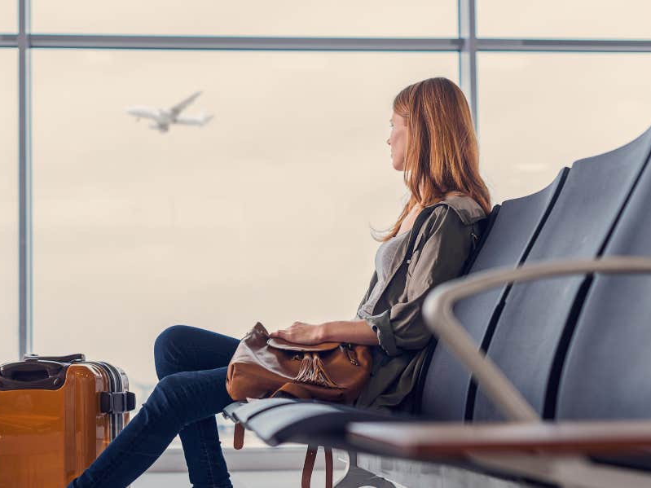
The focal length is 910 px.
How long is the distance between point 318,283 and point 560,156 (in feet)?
3.90

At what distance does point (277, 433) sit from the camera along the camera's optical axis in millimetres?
1217

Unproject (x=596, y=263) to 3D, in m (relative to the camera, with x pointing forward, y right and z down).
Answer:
(0.96, 0.28, 0.02)

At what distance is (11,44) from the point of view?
3.72 m

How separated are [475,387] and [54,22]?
2855mm

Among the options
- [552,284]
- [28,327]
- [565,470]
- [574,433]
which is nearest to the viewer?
[574,433]

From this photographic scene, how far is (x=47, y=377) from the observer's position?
249cm

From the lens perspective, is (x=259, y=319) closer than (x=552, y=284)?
No

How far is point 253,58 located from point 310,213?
2.37 ft

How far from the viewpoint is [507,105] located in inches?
156

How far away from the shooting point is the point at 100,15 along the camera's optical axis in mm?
3820

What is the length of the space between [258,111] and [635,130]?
1.64 m

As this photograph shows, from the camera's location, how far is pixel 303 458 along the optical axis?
376cm

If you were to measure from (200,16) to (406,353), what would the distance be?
2350 millimetres

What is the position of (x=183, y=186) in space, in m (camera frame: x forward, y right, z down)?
(3.87, -0.61, -0.24)

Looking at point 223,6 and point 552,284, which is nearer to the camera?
point 552,284

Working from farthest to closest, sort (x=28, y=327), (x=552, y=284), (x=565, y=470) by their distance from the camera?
(x=28, y=327) > (x=552, y=284) > (x=565, y=470)

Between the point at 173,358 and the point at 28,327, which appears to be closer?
the point at 173,358

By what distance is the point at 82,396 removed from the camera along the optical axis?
2519 millimetres

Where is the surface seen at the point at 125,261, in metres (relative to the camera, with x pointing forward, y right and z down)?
(3.81, -0.85, 0.07)

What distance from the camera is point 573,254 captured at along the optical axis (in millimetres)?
1540

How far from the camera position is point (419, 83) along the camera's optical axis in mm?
2236

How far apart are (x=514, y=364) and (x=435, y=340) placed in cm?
46
